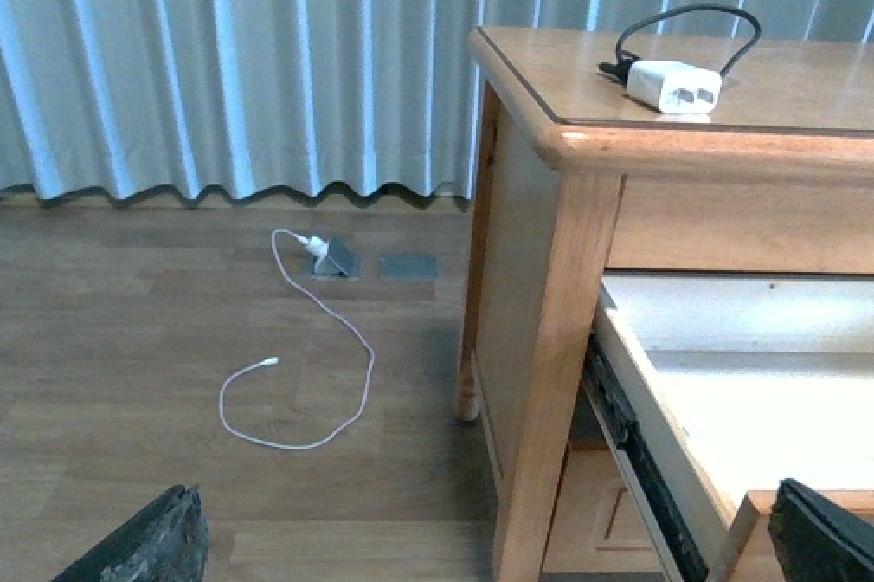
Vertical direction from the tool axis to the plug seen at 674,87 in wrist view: up
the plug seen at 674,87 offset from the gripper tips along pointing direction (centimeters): 35.9
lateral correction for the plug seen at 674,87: right
